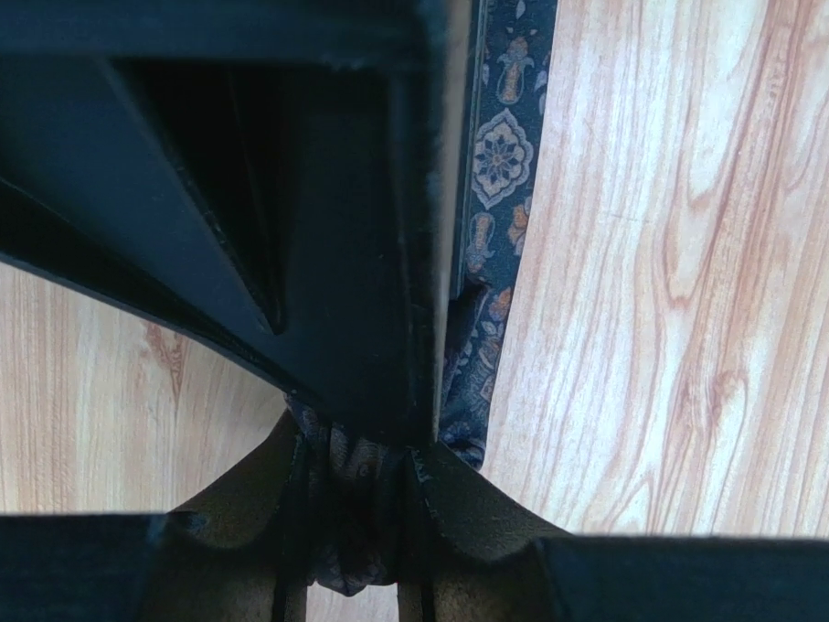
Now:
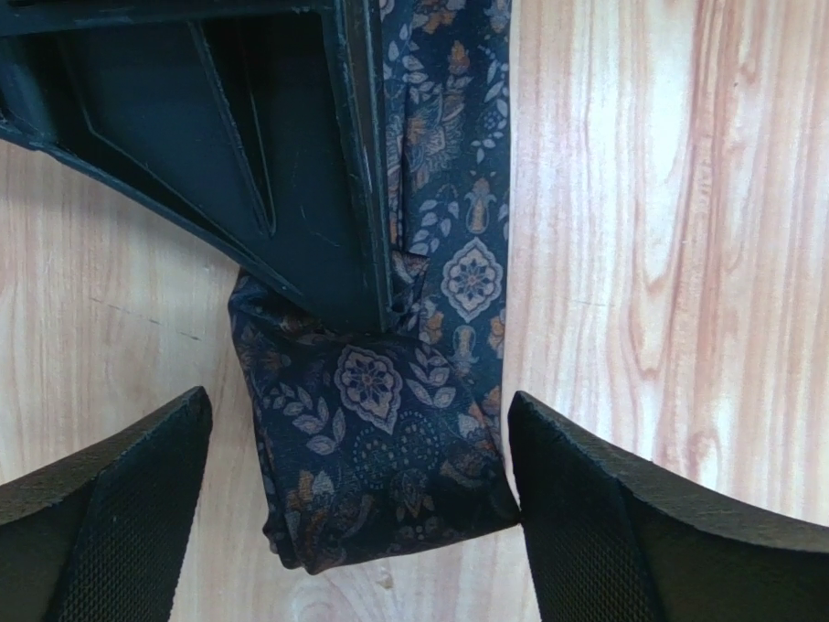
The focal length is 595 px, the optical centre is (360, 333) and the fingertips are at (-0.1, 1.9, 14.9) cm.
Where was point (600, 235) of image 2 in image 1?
[642, 138]
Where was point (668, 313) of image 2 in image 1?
[710, 235]
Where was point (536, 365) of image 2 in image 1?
[552, 282]
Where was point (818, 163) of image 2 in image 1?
out of view
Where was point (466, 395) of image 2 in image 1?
[473, 294]
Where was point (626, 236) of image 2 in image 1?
[673, 141]
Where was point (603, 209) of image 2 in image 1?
[650, 108]
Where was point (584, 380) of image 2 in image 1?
[605, 303]
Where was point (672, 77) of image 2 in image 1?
out of view
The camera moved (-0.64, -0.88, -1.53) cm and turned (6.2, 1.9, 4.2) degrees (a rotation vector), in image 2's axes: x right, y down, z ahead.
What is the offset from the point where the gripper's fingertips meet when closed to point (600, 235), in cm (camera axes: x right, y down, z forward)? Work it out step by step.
Same point in image 1: (642, 138)
Lens distortion: small
Without the rotation = (642, 138) rotated by (-6.2, -1.9, -4.2) degrees = (598, 191)
Shift in y = 191 - 235 = -44 px
Pixels from centre = 191 - 333 = -142 px
Depth = (focal length * move down - pixels from centre * move ahead) / shift = (595 * (-0.88) - (-142) * (-1.53)) / (-44) = (-523.6 - 217.26) / (-44) = -740.86 / (-44) = 16.8 cm
Right of the camera = (x - centre x) * depth / focal length = (600 - 360) * 16.8 / 595 = 6.8 cm
Down from the camera = (y - centre y) * depth / focal length = (235 - 333) * 16.8 / 595 = -2.8 cm
From the fingertips = (right, down, depth) - fingertips = (6.8, -2.8, 16.8) - (-0.1, 1.9, 14.9) = (6.9, -4.7, 1.9) cm
If I closed now, would that point be between the fingertips? no
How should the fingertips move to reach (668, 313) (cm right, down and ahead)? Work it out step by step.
Same point in image 1: (710, 235)
Lens distortion: small
Without the rotation = (710, 235) rotated by (-6.2, -1.9, -4.2) degrees = (674, 278)
Shift in y = 278 - 313 = -35 px
Pixels from centre = 278 - 333 = -55 px
Depth = (focal length * move down - pixels from centre * move ahead) / shift = (595 * (-0.88) - (-55) * (-1.53)) / (-35) = (-523.6 - 84.15) / (-35) = -607.75 / (-35) = 17.4 cm
Right of the camera = (x - centre x) * depth / focal length = (668 - 360) * 17.4 / 595 = 9.0 cm
Down from the camera = (y - centre y) * depth / focal length = (313 - 333) * 17.4 / 595 = -0.6 cm
From the fingertips = (right, down, depth) - fingertips = (9.0, -0.6, 17.4) - (-0.1, 1.9, 14.9) = (9.1, -2.5, 2.5) cm
If I closed now, would that point be between the fingertips? no
